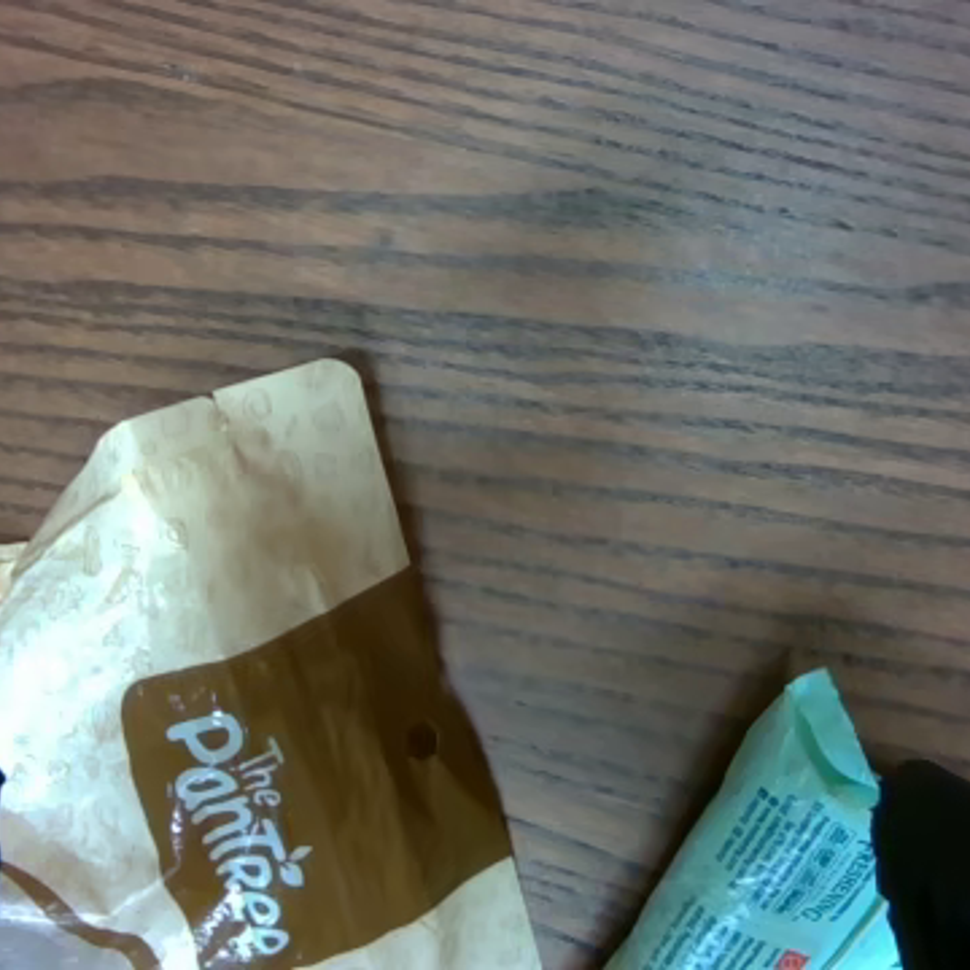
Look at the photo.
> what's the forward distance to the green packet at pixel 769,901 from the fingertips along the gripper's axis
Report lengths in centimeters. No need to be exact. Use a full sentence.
Ignoring sideways offset, the green packet at pixel 769,901 is ahead of the fingertips along the tool axis by 4 centimeters.
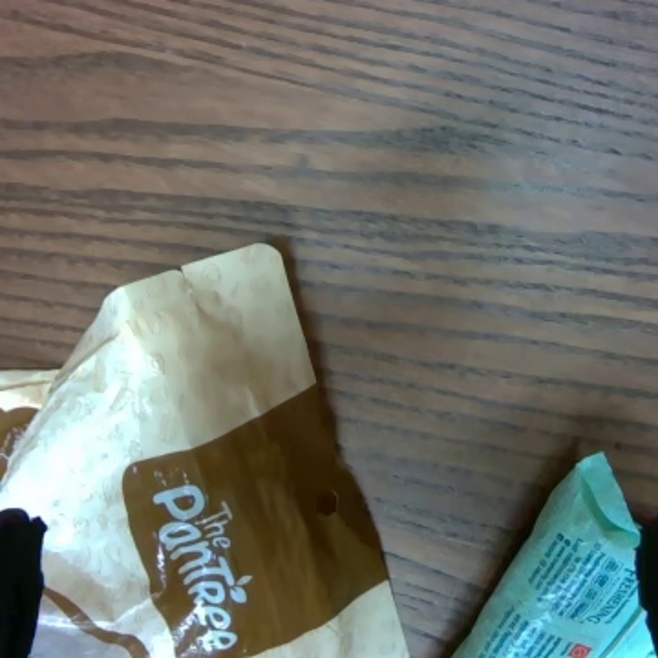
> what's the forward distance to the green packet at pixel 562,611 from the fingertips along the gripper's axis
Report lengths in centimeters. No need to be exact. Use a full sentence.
Ignoring sideways offset, the green packet at pixel 562,611 is ahead of the fingertips along the tool axis by 4 centimeters.
